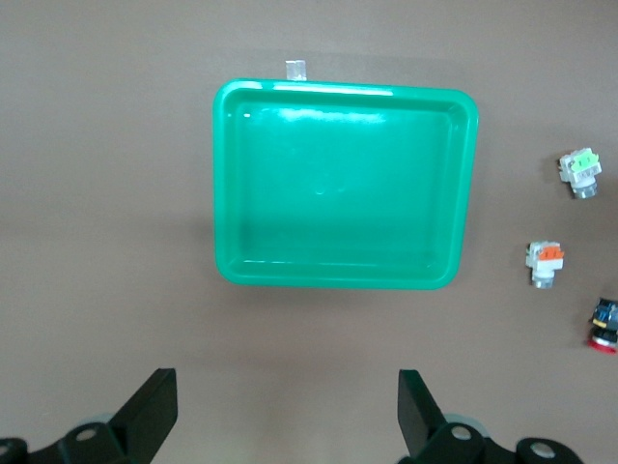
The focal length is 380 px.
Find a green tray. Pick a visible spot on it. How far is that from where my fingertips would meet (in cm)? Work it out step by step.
Where the fingertips would meet: pixel (288, 377), depth ~ 16.4 cm
Green tray: pixel (342, 179), depth ~ 51.1 cm
Ahead = object depth - fingertip depth = 51.1 - 16.4 = 34.7 cm
Right of the fingertips ~ 5.2 cm
Down from the fingertips ~ -14.0 cm
Straight-line distance = sqrt(ahead**2 + right**2 + down**2) = sqrt(34.7**2 + 5.2**2 + (-14.0)**2) = 37.8 cm
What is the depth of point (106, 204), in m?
0.508
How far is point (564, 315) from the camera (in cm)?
57.2
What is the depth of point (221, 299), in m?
0.548
